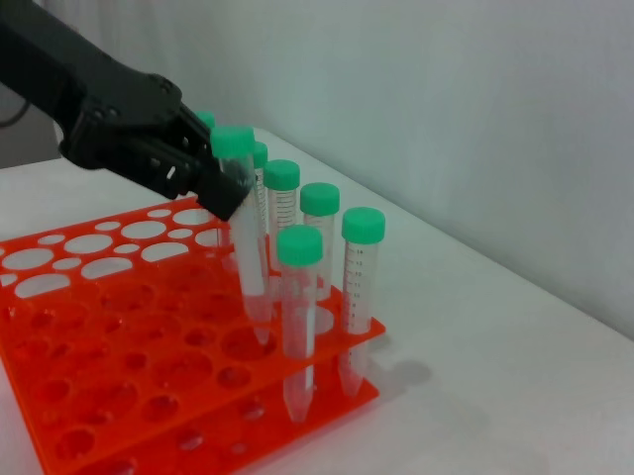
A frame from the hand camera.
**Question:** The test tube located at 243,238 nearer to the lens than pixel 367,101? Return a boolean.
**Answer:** True

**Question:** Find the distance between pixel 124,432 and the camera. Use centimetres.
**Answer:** Around 26.0 cm

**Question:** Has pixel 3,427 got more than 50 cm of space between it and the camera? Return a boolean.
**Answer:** False

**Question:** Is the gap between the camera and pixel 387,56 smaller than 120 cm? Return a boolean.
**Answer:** True

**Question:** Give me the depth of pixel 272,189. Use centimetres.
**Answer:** Around 34.8 cm

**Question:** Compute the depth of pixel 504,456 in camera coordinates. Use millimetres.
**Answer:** Around 332 mm

